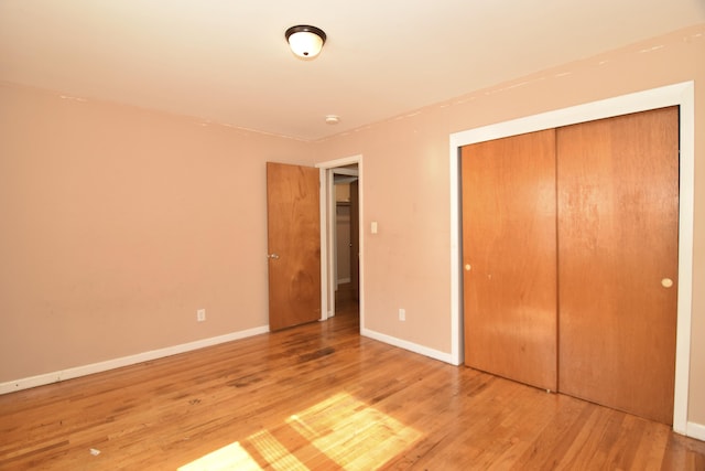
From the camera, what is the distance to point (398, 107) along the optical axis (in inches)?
132

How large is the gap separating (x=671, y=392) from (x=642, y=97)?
1848mm

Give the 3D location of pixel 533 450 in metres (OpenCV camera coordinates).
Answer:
(1.04, 1.23, 1.97)

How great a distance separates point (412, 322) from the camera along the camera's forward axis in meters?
3.52

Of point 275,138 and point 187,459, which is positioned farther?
point 275,138

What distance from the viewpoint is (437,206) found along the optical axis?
3.26 metres

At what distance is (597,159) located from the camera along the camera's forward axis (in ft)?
7.84

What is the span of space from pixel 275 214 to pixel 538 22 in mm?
3161

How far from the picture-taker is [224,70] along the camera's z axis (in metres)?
2.50

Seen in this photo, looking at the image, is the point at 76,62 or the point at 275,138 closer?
the point at 76,62

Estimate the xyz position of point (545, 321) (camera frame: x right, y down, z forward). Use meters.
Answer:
(1.49, 0.66, 2.64)

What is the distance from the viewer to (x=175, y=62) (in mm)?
2385

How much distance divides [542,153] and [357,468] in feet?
8.13

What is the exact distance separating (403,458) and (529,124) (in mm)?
2476

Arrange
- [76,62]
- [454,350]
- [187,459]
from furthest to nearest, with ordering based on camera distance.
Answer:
1. [454,350]
2. [76,62]
3. [187,459]

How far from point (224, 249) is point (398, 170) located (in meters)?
2.12

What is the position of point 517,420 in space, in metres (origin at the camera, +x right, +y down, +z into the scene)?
(1.09, 1.22, 2.26)

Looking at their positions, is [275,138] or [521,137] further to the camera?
[275,138]

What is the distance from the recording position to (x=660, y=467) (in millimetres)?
1812

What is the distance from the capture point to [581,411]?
2.35 metres

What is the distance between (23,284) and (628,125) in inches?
182

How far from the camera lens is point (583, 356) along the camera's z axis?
2488 millimetres

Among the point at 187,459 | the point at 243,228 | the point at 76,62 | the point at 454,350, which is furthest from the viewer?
the point at 243,228
